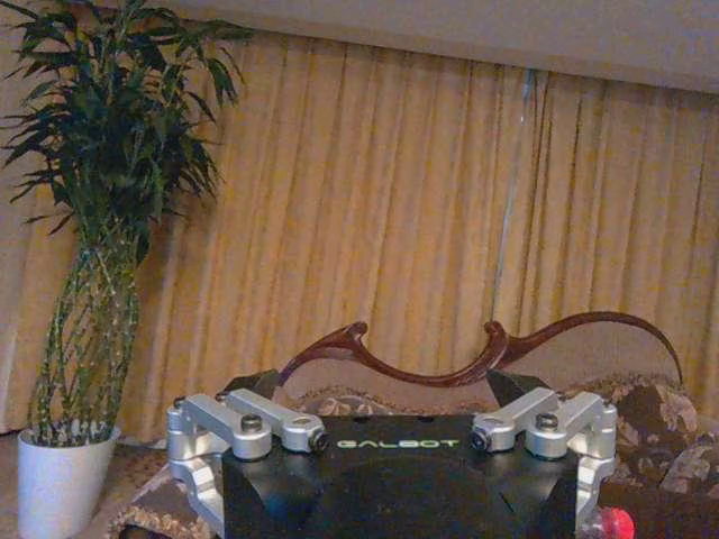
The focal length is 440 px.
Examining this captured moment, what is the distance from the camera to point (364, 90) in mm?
2346

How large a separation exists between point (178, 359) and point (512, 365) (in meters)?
1.648

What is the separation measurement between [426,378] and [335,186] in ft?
3.638

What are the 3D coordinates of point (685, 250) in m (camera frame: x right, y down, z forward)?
(1.747, -0.131, 2.350)

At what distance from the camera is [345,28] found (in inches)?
85.27

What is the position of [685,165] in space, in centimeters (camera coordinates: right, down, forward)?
(176.0, -59.4, 236.8)

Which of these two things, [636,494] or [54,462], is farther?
[54,462]

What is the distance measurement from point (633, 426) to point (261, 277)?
1750mm

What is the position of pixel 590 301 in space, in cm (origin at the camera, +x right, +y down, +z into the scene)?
(122.8, 14.0, 234.9)

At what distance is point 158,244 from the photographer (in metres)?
2.299

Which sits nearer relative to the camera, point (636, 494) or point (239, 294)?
point (636, 494)

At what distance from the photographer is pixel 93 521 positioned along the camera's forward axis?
5.535 ft

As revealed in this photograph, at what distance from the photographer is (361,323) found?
1.813m

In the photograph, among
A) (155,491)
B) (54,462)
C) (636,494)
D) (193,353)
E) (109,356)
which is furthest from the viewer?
(193,353)

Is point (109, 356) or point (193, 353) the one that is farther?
point (193, 353)

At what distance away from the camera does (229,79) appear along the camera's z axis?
6.145 ft

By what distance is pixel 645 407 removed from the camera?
1518 mm

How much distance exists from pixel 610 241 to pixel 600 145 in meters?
0.526

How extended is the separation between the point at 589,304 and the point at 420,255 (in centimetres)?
93.6

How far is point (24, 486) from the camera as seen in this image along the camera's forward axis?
153.4 cm

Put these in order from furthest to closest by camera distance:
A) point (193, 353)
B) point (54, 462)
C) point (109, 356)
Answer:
1. point (193, 353)
2. point (109, 356)
3. point (54, 462)

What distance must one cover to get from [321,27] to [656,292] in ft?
7.291

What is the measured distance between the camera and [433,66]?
2354mm
